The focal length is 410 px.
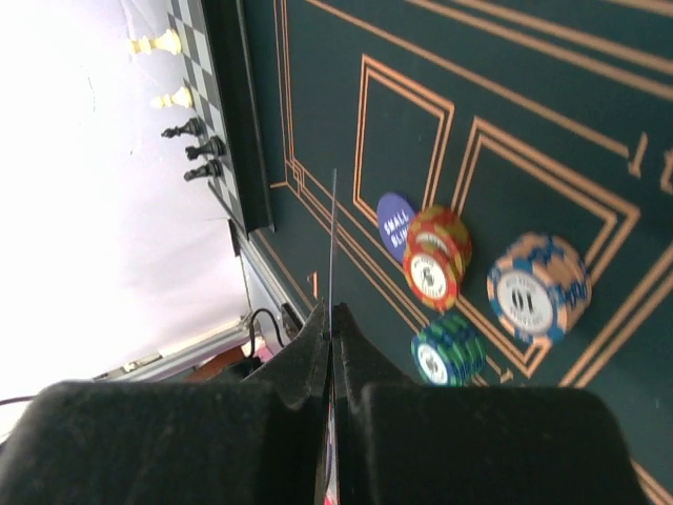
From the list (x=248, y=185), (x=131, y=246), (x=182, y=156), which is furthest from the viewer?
(x=131, y=246)

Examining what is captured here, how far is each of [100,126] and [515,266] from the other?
549 mm

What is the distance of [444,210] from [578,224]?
71mm

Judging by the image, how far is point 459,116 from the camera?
0.633 feet

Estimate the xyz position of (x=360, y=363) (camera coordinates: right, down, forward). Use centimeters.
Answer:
(0.5, 2.3, 8.9)

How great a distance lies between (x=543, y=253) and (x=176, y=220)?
2.051 ft

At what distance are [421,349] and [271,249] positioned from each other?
0.361 metres

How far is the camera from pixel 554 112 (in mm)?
152

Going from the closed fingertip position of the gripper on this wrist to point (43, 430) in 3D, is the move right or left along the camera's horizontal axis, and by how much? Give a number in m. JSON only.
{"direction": "left", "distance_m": 0.022}

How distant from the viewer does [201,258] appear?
0.762 metres

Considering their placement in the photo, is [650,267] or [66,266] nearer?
[650,267]

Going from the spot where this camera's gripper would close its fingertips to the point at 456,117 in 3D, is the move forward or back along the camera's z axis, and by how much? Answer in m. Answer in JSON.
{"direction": "forward", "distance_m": 0.046}

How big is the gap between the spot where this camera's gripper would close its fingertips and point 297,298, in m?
0.409

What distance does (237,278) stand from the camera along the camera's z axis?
847 mm

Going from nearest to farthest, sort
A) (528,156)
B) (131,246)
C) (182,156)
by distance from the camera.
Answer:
(528,156)
(182,156)
(131,246)

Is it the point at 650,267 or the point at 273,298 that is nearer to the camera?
the point at 650,267

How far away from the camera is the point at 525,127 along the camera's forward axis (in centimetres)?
16.5

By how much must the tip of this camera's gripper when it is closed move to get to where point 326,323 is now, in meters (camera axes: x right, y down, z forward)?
(-0.002, 0.000, -0.029)

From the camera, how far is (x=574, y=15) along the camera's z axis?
13.4 cm

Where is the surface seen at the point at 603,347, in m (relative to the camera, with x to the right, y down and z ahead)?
(0.110, 0.037, 0.168)

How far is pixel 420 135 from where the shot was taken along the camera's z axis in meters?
0.222

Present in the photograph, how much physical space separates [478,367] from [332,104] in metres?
0.199

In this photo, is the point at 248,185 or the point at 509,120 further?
the point at 248,185

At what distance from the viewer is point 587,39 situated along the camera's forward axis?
133mm

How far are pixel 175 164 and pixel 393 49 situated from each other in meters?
0.486

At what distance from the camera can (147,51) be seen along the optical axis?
0.454 metres

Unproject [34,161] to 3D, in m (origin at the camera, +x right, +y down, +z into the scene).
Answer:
(-0.382, -0.120, 0.514)
